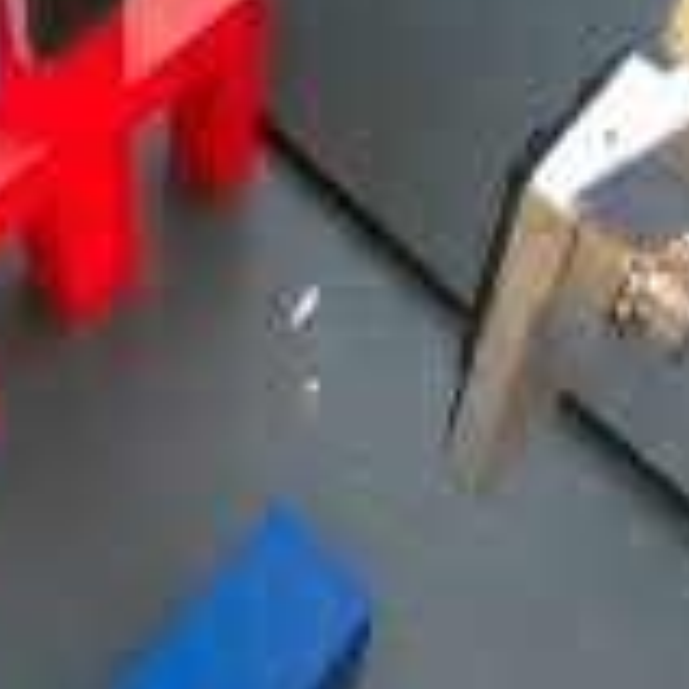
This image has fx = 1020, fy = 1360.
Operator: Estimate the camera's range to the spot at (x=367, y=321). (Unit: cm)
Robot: 37.8 cm
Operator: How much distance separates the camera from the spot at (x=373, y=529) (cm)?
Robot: 33.6 cm
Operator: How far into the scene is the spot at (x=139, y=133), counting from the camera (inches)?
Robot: 16.3 in
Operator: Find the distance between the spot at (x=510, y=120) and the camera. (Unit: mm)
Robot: 375 mm
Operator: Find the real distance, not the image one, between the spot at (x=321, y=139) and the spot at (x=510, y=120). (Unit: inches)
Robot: 3.3 in
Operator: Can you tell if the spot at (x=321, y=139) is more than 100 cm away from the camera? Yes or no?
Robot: No
